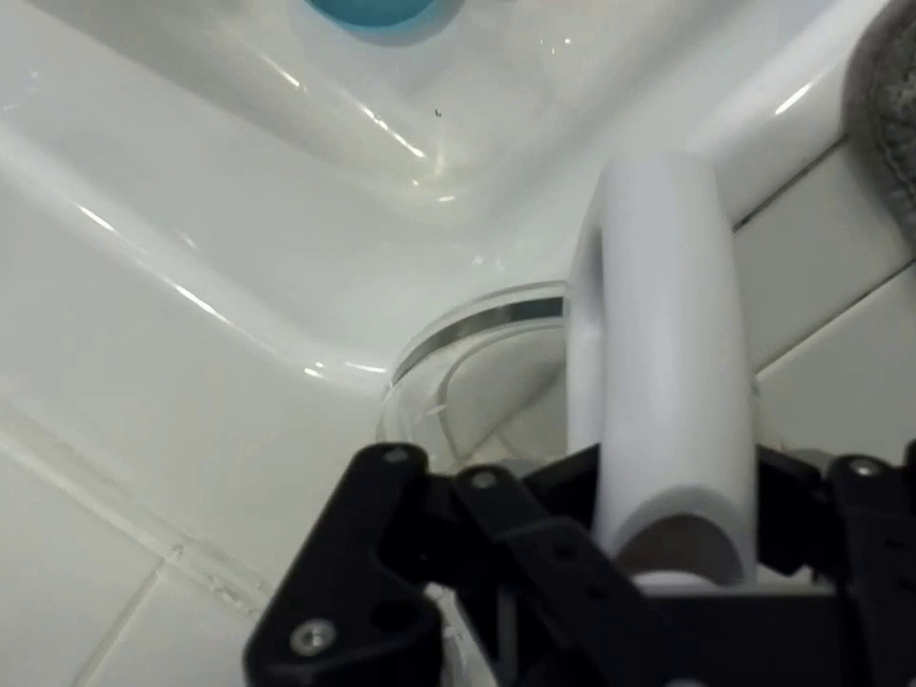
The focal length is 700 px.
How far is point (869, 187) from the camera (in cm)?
25.0
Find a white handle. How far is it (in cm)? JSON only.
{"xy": [672, 353], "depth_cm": 13.9}
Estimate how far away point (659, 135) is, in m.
0.291
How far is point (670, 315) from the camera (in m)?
0.143
